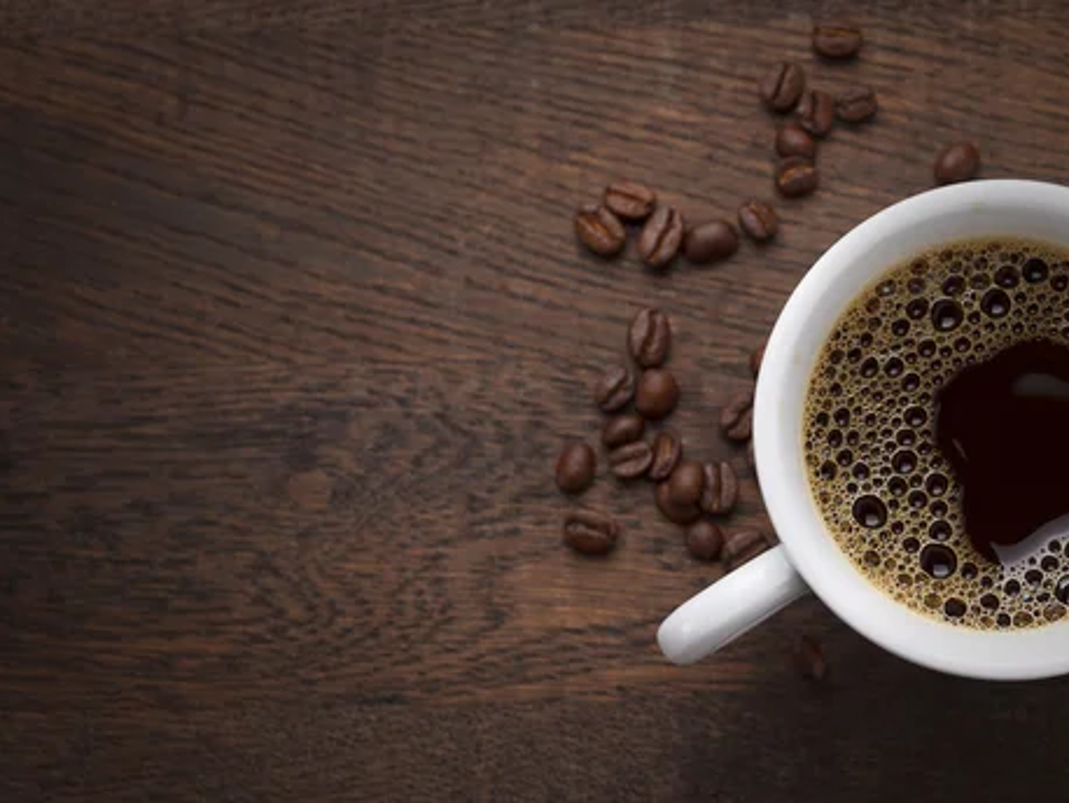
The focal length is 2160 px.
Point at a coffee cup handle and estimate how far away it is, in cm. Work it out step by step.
Location: (731, 608)
Endpoints: (664, 652), (792, 568)
Size in the image = sqrt((792 - 664)^2 + (652 - 568)^2) = 153 px
Real size ≈ 2.7 cm
Depth = focal length * real size / size in the image = 2160 * 2.7 / 153 = 38.1 cm
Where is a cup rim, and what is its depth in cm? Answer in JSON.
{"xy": [895, 615], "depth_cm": 39.0}
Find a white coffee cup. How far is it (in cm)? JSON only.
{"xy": [818, 545], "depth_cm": 38.5}
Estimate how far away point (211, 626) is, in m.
0.461
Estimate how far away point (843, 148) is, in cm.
45.4
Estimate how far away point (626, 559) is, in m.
0.451
